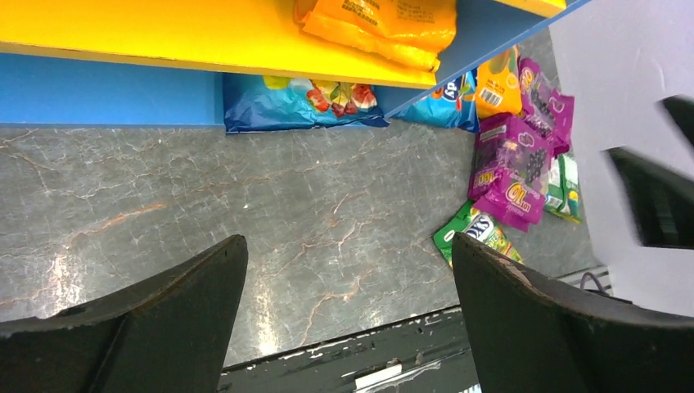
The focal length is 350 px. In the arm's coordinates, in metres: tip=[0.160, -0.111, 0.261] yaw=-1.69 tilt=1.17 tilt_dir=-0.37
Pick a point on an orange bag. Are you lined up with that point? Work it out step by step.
Orange bag: at (401, 29)
Going straight down, the gripper lands at: (224, 261)
Gap right in the picture ≈ 0.086 m
Gap up in the picture ≈ 0.180 m
Picture right, in the arm's axes = (cos(yaw), sin(yaw)) = (cos(-1.69), sin(-1.69)) = (-0.119, -0.993)
Picture up, in the arm's axes = (-sin(yaw), cos(yaw)) = (0.993, -0.119)
Move = gap right × picture right + gap up × picture up = 0.086 × (-0.119, -0.993) + 0.180 × (0.993, -0.119) = (0.169, -0.107) m
Target = tip + move = (0.160, -0.111) + (0.169, -0.107) = (0.329, -0.218) m
Distance to move = √(0.169² + (-0.107)²) = 0.200 m
Lined up (within 0.02 m)? 0.200 ≥ 0.02, so no
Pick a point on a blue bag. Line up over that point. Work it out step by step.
Blue bag: at (271, 102)
Going straight down, the gripper lands at: (224, 261)
Gap right in the picture ≈ 0.027 m
Gap up in the picture ≈ 0.164 m
Picture right, in the arm's axes = (cos(yaw), sin(yaw)) = (cos(-1.69), sin(-1.69)) = (-0.119, -0.993)
Picture up, in the arm's axes = (-sin(yaw), cos(yaw)) = (0.993, -0.119)
Move = gap right × picture right + gap up × picture up = 0.027 × (-0.119, -0.993) + 0.164 × (0.993, -0.119) = (0.160, -0.046) m
Target = tip + move = (0.160, -0.111) + (0.160, -0.046) = (0.320, -0.157) m
Distance to move = √(0.160² + (-0.046)²) = 0.166 m
Lined up to begin with (within 0.02 m)? 0.166 ≥ 0.02, so no
